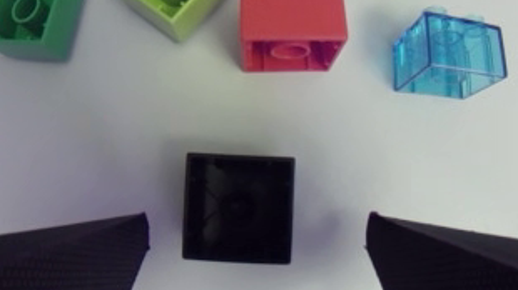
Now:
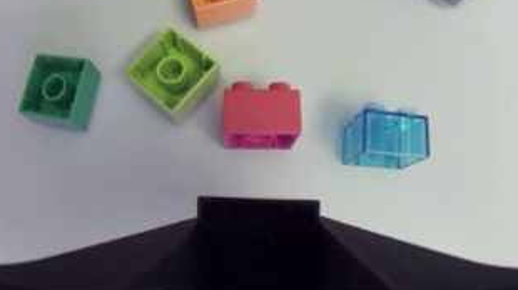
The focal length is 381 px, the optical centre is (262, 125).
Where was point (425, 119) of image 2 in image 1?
[497, 29]
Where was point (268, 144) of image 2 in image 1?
[299, 62]
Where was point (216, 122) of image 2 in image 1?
[231, 35]
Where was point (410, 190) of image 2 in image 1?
[475, 126]
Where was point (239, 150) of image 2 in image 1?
[262, 74]
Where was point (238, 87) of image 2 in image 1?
out of view
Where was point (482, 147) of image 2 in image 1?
out of view
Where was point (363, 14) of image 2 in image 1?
out of view
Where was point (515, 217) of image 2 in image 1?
out of view
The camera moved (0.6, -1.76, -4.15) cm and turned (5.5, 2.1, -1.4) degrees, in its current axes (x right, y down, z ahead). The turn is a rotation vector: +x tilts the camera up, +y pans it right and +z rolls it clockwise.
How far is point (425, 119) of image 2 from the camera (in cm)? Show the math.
Match in image 1: (497, 29)
Lens distortion: too large to triangulate
Depth by eye ≈ 15.8 cm
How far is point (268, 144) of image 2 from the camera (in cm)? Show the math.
Match in image 1: (299, 62)
Lens distortion: small
Without the rotation = (299, 62) rotated by (-5.5, -2.1, 1.4) degrees = (286, 100)
Disparity in y = 100 - 144 = -44 px
Pixels from centre = 100 - 125 = -25 px
Depth = (focal length · move down - pixels from centre · move ahead) / disparity = (381 · (-1.76) - (-25) · (-4.15)) / (-44) = (-670.56 - 103.75) / (-44) = -774.31 / (-44) = 17.6 cm
